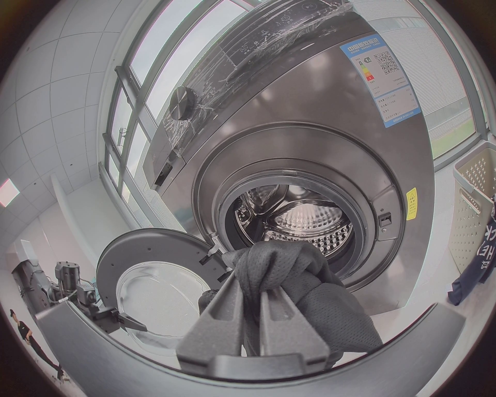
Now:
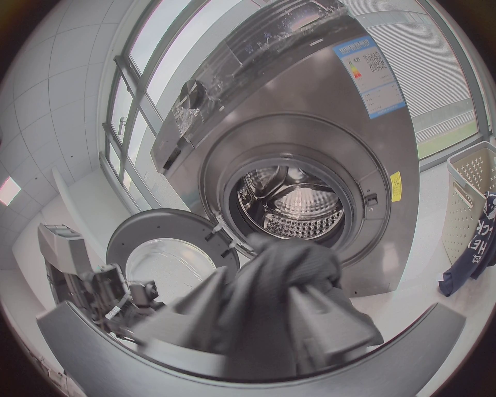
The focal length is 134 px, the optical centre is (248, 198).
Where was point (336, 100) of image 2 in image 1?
[347, 106]
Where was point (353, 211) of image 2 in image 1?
[365, 233]
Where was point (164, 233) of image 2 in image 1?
[155, 254]
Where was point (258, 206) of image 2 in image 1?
[258, 223]
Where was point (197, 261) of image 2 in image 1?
[191, 286]
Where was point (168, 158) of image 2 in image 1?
[159, 173]
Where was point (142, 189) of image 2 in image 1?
[140, 202]
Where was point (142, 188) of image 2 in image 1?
[140, 201]
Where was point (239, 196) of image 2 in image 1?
[236, 215]
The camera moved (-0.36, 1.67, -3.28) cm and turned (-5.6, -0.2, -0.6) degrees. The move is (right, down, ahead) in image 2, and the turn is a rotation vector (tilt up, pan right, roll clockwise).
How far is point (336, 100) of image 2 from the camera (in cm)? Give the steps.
Same point in image 1: (347, 106)
Lens distortion: too large to triangulate
Depth by eye ≈ 13.6 cm
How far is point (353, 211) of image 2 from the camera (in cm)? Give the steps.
Same point in image 1: (365, 233)
Lens distortion: too large to triangulate
Depth by eye ≈ 21.5 cm
